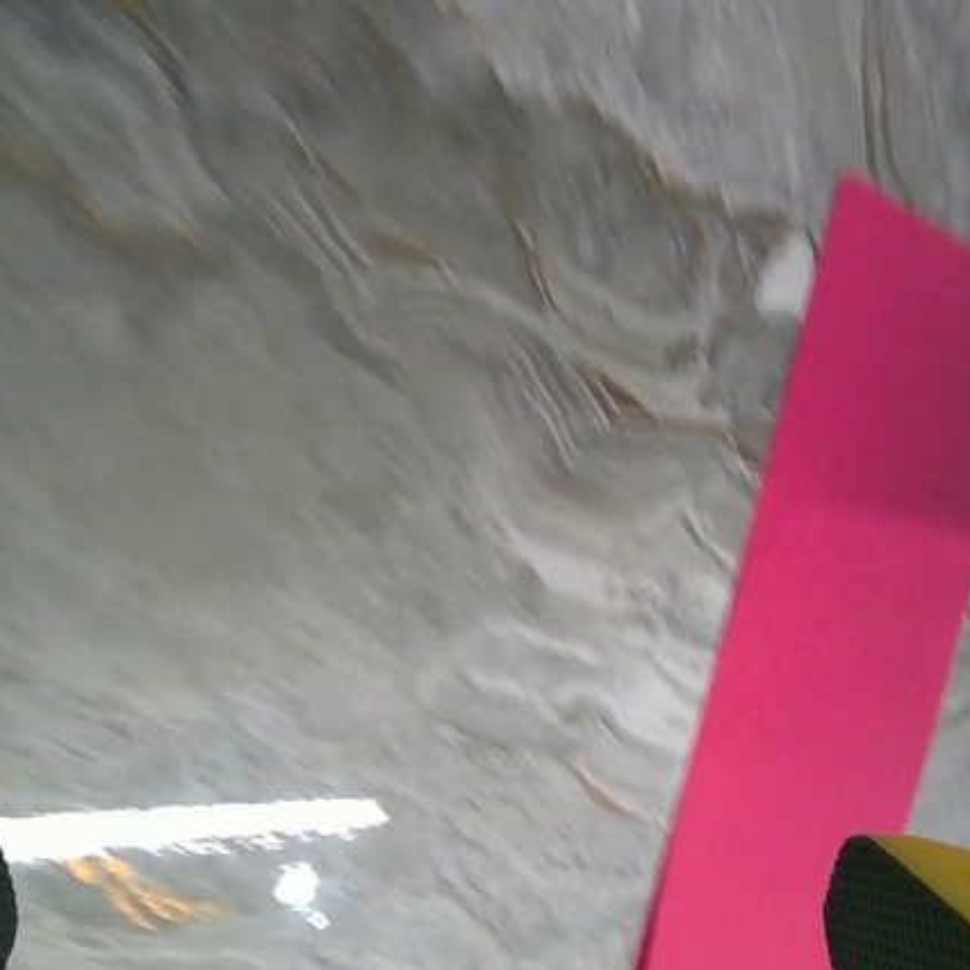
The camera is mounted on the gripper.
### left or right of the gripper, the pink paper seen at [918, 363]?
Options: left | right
right

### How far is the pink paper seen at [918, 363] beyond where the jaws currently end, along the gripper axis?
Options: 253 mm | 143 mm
143 mm

